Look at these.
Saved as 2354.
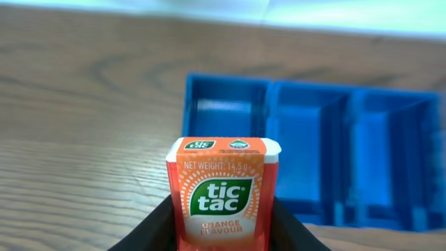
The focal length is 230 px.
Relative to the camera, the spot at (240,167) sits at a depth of 68 millimeters.
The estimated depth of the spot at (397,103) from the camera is 287 millimeters.
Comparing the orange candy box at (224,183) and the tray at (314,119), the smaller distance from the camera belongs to the orange candy box.
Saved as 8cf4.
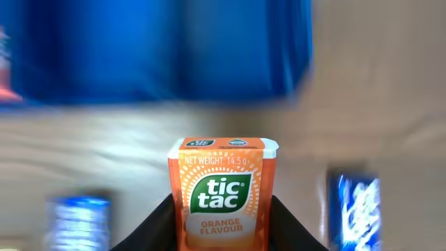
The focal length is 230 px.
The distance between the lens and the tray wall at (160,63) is 223 millimeters.
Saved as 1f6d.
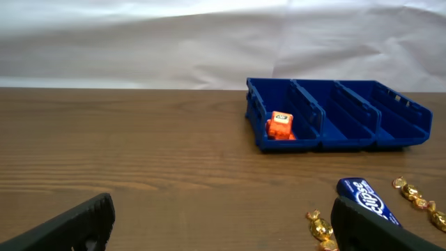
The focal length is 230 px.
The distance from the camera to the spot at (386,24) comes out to 553 millimeters.
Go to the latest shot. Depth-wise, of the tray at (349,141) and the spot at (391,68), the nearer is the tray at (349,141).
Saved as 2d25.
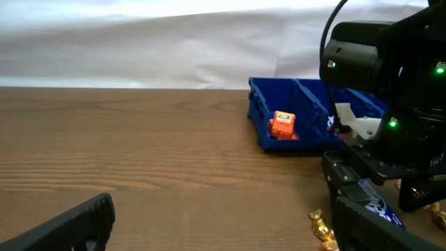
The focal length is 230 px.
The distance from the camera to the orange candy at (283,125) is 389 millimeters.
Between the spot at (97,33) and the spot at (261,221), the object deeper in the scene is the spot at (97,33).
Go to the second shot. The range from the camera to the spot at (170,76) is 224 millimeters.
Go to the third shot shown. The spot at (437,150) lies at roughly 426 millimeters from the camera.
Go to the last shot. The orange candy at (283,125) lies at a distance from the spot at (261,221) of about 171 millimeters.
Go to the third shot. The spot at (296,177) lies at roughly 349 millimeters from the camera.
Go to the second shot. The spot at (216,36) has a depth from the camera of 227 millimeters.
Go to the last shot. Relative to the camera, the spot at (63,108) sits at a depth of 493 millimeters.
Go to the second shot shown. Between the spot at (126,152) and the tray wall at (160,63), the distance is 94 millimeters.
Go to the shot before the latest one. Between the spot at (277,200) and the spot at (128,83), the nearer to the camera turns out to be the spot at (277,200).
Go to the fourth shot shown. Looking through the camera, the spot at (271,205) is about 302 millimeters away.
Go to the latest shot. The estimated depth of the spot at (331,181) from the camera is 274 millimeters.
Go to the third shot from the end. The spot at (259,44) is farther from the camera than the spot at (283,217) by 154 millimeters.
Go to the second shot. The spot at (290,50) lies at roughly 232 millimeters from the camera.
